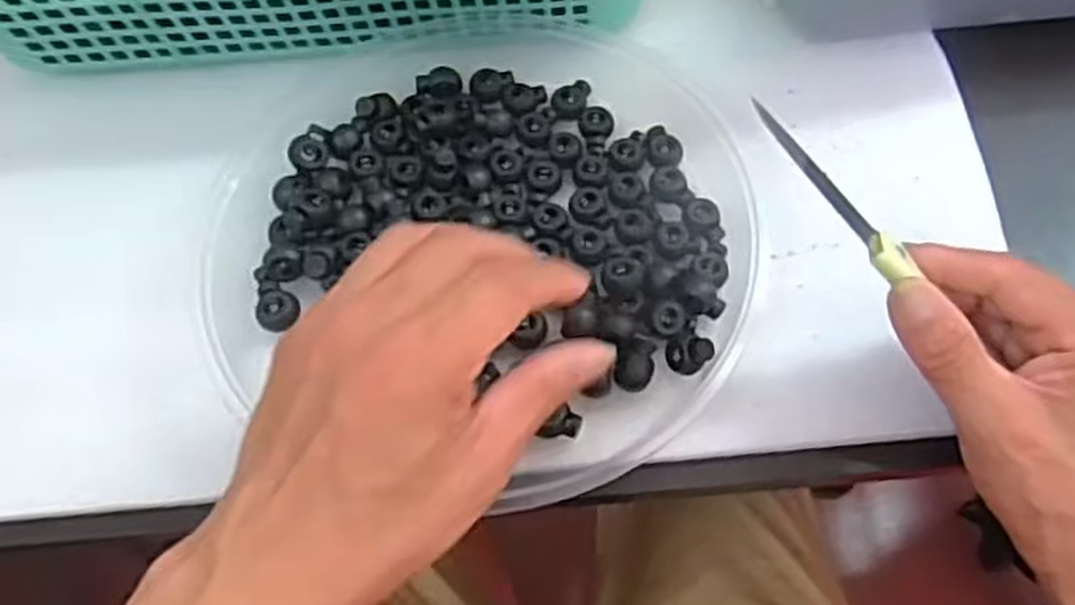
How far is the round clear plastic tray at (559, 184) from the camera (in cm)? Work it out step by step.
Edge pixels: (203, 266), (758, 266)
Physical span ~ 24.9 cm
Apparent span = 758 - 203 = 555 px
Focal length ~ 930 px
Distance from the camera = focal length * physical span / apparent span = 930 * 24.9 / 555 = 41.7 cm
